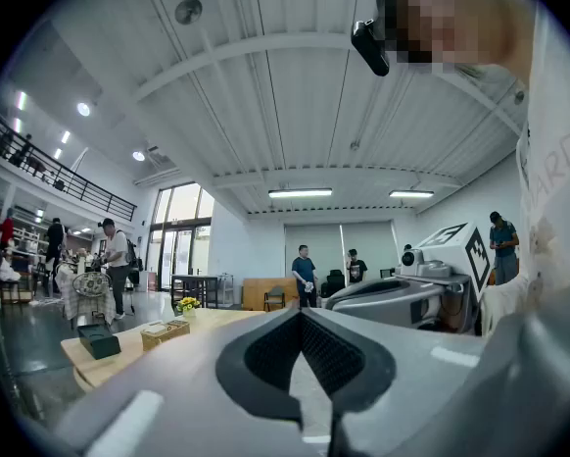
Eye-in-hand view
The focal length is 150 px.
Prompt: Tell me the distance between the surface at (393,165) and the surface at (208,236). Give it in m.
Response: About 5.483 m apart.

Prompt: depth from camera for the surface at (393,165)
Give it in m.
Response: Estimated at 2.170 m.

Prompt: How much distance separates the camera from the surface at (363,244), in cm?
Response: Depth: 400.9 cm.

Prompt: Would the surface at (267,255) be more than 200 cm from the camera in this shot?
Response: yes

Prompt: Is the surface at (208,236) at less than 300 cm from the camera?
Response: no

